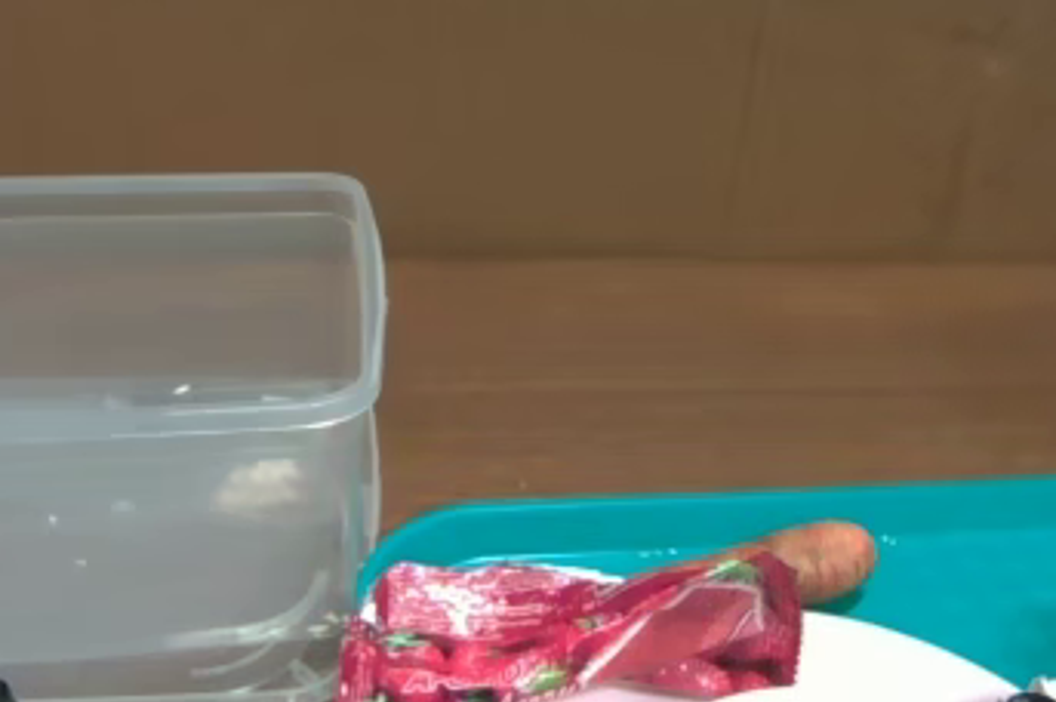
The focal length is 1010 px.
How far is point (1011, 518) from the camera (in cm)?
39.5
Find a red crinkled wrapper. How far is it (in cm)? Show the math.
Location: (475, 641)
Edge pixels: (344, 651), (799, 639)
Size in pixels = sqrt((799 - 344)**2 + (651 - 639)**2) = 455 px
Physical size ~ 13.0 cm
Distance from the camera = focal length * physical size / size in pixels = 1010 * 13.0 / 455 = 28.9 cm
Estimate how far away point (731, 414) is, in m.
0.47
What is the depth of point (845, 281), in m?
0.61
